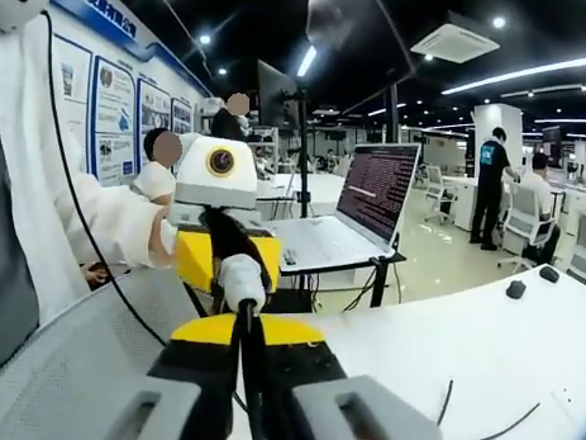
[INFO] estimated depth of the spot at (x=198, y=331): 0.09 metres.
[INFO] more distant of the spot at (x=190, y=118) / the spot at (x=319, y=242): The spot at (x=190, y=118).
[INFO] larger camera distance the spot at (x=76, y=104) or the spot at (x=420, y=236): The spot at (x=420, y=236).
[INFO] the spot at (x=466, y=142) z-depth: 4.78 metres.
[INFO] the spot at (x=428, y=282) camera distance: 2.20 metres.
